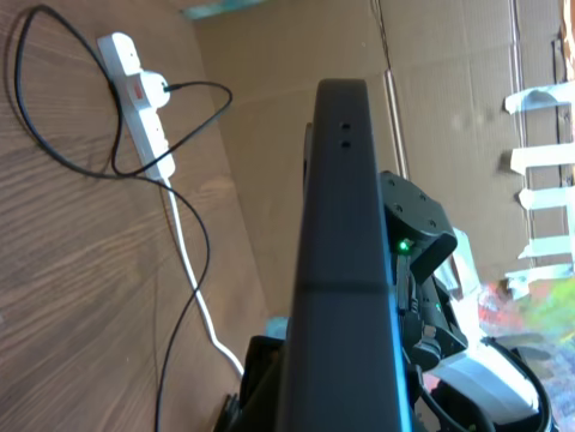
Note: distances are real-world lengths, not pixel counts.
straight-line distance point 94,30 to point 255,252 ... 0.680 metres.
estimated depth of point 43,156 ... 0.407 metres.
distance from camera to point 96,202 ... 0.474 metres.
